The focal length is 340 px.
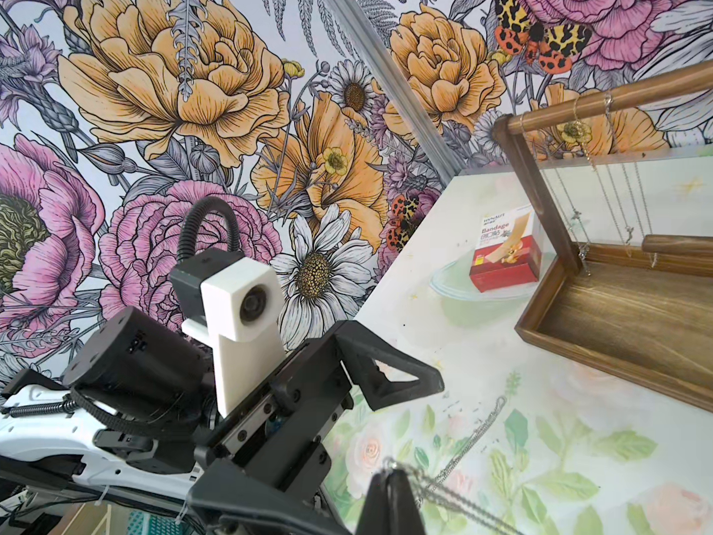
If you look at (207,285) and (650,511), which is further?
(650,511)

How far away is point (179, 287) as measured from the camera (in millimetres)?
177

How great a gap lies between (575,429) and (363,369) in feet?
0.956

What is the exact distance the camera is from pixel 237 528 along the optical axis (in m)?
0.160

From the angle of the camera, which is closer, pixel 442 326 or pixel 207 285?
pixel 207 285

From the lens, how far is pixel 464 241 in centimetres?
69.6

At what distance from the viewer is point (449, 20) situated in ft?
2.054

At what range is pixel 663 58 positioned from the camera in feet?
1.424

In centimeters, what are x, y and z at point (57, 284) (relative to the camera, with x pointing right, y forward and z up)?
(-51.2, 63.2, -3.0)

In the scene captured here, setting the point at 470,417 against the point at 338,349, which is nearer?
the point at 338,349

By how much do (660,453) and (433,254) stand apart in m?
0.509

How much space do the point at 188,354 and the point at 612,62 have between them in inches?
25.38

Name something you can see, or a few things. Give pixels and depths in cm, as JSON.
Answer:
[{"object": "red bandage box", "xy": [507, 255], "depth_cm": 52.8}, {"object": "dark wooden jewelry display stand", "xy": [696, 344], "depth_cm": 31.9}]

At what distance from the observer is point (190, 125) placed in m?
0.687

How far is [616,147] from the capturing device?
1.866 ft

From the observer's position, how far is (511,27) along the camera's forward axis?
553mm

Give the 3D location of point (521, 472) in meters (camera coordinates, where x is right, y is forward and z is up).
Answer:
(0.197, 0.367, -0.227)

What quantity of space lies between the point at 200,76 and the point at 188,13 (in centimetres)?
9.3
